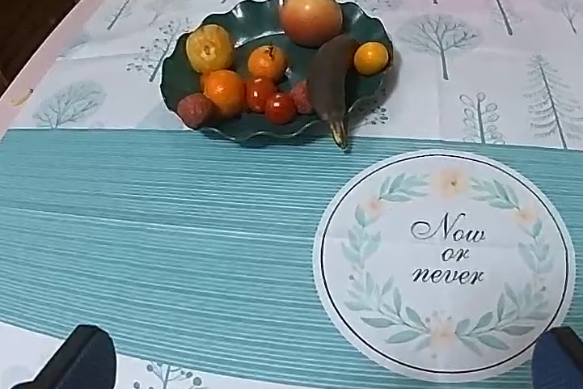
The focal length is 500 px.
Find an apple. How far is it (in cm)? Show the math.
Location: (310, 17)
Opposite edges: (280, 19), (342, 19)
Size in pixels = 342 − 280 = 62 px
Actual size ≈ 6.7 cm
Distance from the camera = focal length × actual size / size in pixels = 500 × 6.7 / 62 = 54.0 cm
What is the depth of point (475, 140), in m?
0.443
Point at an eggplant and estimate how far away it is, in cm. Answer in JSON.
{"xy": [331, 83], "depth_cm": 42.8}
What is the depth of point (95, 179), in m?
0.455
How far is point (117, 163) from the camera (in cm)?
46.5
